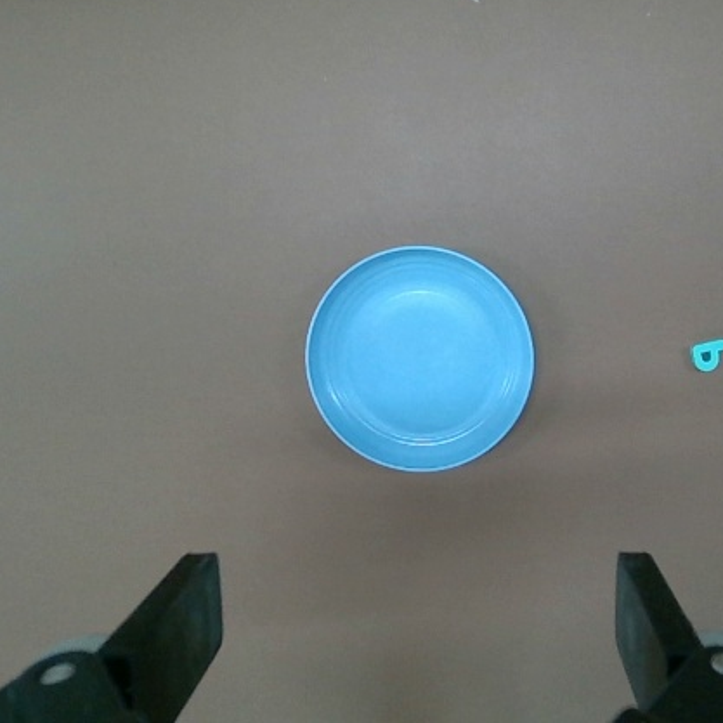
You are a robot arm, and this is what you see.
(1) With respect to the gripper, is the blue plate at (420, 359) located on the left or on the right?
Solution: Left for the blue plate at (420, 359).
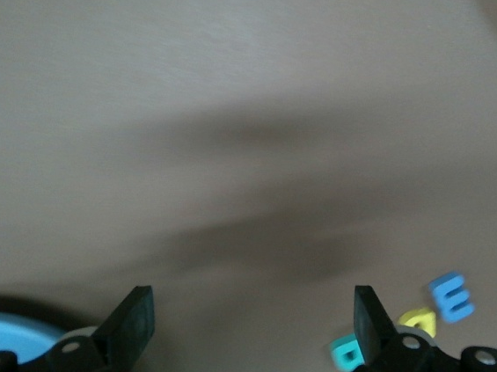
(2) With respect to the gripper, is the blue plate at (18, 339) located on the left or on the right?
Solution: Left for the blue plate at (18, 339).
